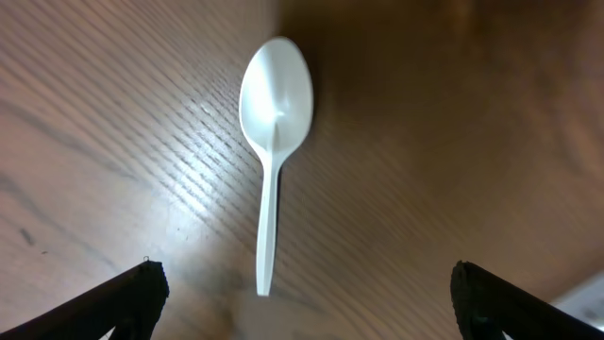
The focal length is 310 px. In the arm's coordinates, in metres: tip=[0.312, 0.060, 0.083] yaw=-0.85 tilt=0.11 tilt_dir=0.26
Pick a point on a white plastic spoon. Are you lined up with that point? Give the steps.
White plastic spoon: pixel (276, 95)
Going straight down, the gripper lands at: (295, 172)
Offset right in the image: about -0.010 m
Offset up in the image: about 0.046 m
Image right, in the arm's axes = (cos(yaw), sin(yaw)) = (cos(-0.85), sin(-0.85)) = (0.660, -0.751)
Image up, in the arm's axes = (-sin(yaw), cos(yaw)) = (0.751, 0.660)
Move = offset right * image right + offset up * image up = -0.010 * (0.660, -0.751) + 0.046 * (0.751, 0.660) = (0.028, 0.038) m
New position = tip + move = (0.312, 0.060) + (0.028, 0.038) = (0.340, 0.098) m
Length of the move = sqrt(0.028^2 + 0.038^2) = 0.047 m
Lined up (within 0.02 m)? 0.047 >= 0.02, so no
